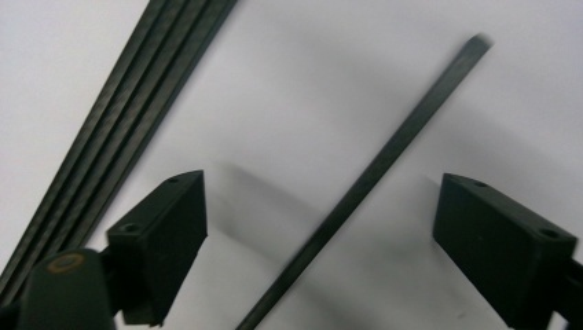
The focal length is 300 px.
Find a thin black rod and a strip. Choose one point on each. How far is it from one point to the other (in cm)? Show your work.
Thin black rod: pixel (476, 46), depth ≈ 9.7 cm
Strip: pixel (179, 24), depth ≈ 10.2 cm
Offset in the image plane ≈ 9.9 cm
Depth offset = 10.2 - 9.7 = 0.5 cm
Distance = √(offset in the image plane² + depth offset²) = √(9.9² + 0.5²) = 9.9 cm
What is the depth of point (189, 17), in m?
0.101
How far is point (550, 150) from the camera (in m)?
0.098
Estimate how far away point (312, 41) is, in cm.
10.2
